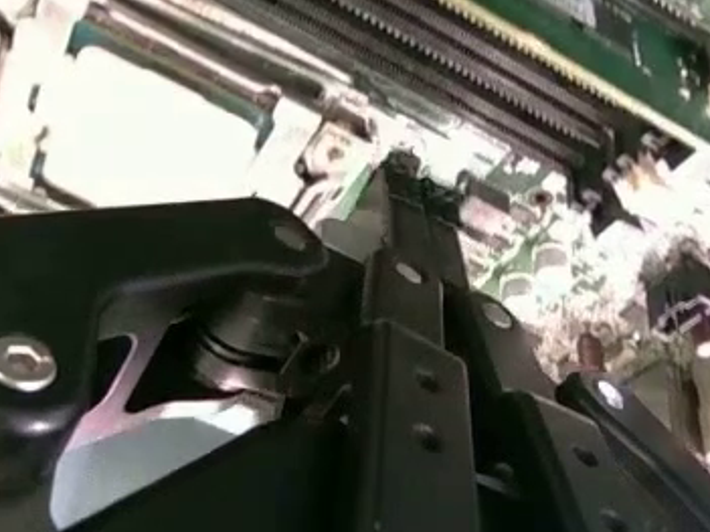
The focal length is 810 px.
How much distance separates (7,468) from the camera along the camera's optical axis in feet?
0.228

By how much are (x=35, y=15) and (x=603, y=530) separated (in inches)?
5.25

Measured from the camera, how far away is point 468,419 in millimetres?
89

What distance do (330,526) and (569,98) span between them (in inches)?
4.04

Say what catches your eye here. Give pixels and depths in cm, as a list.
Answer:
- bright square cpu [150,124]: 16.3 cm

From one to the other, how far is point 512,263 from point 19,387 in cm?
13.7

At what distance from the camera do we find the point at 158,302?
0.096m

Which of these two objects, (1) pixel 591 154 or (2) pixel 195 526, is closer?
(2) pixel 195 526

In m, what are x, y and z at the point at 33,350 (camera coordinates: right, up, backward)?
(-0.030, -0.008, -0.074)

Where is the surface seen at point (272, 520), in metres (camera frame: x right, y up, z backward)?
(-0.008, -0.023, -0.072)

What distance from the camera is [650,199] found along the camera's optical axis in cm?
14.7

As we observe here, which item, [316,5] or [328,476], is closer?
[328,476]

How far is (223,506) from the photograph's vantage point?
0.071 m

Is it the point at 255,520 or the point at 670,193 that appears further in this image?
the point at 670,193

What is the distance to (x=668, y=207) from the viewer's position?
0.147 meters

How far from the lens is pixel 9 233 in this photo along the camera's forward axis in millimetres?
87

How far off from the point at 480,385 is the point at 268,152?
0.079m

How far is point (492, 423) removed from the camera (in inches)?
3.98
